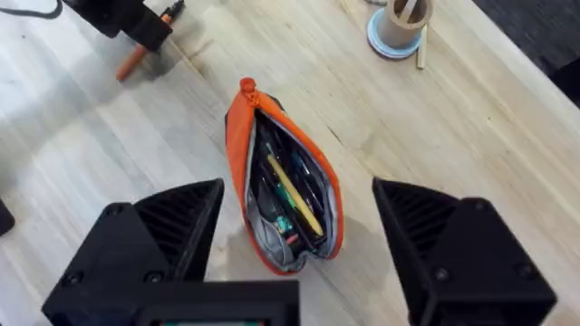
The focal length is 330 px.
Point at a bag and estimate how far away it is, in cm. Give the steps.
Position in the image: (283, 172)
Opposite edges: (259, 91), (307, 258)
Size in the image = √((307 - 259)² + (258 - 91)²) = 174 px
Real size ≈ 20.0 cm
Distance = focal length · real size / size in the image = 330 · 20.0 / 174 = 37.9 cm
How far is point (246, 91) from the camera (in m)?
0.359
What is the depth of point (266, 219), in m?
0.398
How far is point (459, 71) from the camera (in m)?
0.490
